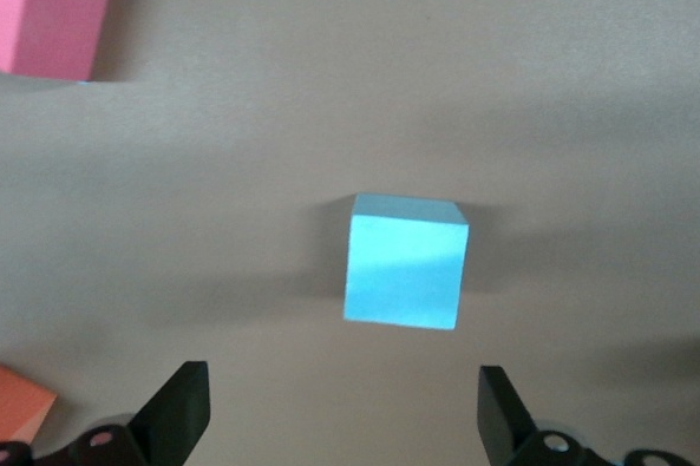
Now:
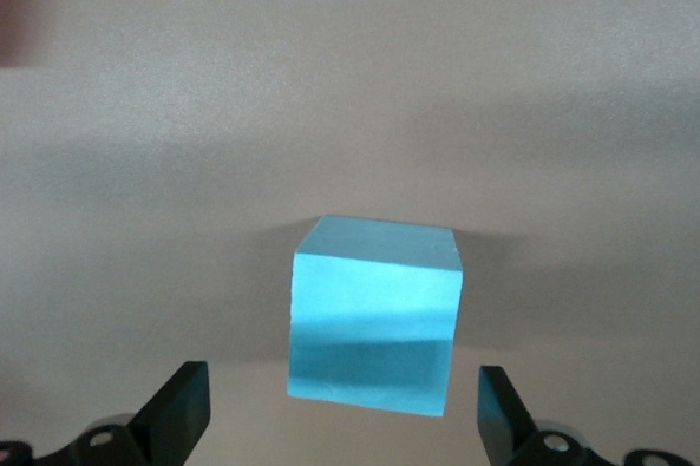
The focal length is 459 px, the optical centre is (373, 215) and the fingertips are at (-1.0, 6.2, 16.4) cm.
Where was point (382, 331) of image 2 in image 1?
[413, 269]
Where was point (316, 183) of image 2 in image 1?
[352, 169]
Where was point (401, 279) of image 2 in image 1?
[427, 231]
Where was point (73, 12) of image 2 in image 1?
[166, 39]
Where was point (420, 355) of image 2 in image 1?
[439, 287]
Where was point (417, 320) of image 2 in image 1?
[437, 260]
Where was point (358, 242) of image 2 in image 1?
[392, 208]
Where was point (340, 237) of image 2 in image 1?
[378, 206]
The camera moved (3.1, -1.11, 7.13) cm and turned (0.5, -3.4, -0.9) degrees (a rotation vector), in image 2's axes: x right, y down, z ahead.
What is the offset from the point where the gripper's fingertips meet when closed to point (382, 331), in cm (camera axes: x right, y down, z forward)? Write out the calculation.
Same point in image 1: (413, 269)
Lens distortion: small
Without the rotation = (413, 269) rotated by (-0.5, 3.4, 0.9) degrees = (440, 274)
Parallax in x = 440 - 382 = 58 px
Pixels from centre = 440 - 373 = 67 px
Depth = (focal length * move right - pixels from centre * move ahead) / parallax = (459 * 3.1 - 67 * 7.13) / 58 = (1422.9 - 477.71) / 58 = 945.19 / 58 = 16.3 cm
Right of the camera = (x - centre x) * depth / focal length = (382 - 373) * 16.3 / 459 = 0.3 cm
Down from the camera = (y - centre y) * depth / focal length = (331 - 215) * 16.3 / 459 = 4.1 cm
Offset = (right, down, depth) - fingertips = (0.3, 4.1, 16.3) - (-1.0, 6.2, 16.4) = (1.3, -2.1, -0.1) cm
Would closing now pinch that exact spot? no
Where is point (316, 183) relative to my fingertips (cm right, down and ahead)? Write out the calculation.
Same point in image 1: (352, 169)
Lens distortion: small
Without the rotation = (352, 169) rotated by (-0.5, 3.4, 0.9) degrees = (380, 173)
Parallax in x = 380 - 316 = 64 px
Pixels from centre = 380 - 373 = 7 px
Depth = (focal length * move right - pixels from centre * move ahead) / parallax = (459 * 3.1 - 7 * 7.13) / 64 = (1422.9 - 49.91) / 64 = 1372.99 / 64 = 21.5 cm
Right of the camera = (x - centre x) * depth / focal length = (316 - 373) * 21.5 / 459 = -2.7 cm
Down from the camera = (y - centre y) * depth / focal length = (183 - 215) * 21.5 / 459 = -1.5 cm
Offset = (right, down, depth) - fingertips = (-2.7, -1.5, 21.5) - (-1.0, 6.2, 16.4) = (-1.7, -7.7, 5.1) cm
Would closing now pinch that exact spot? no
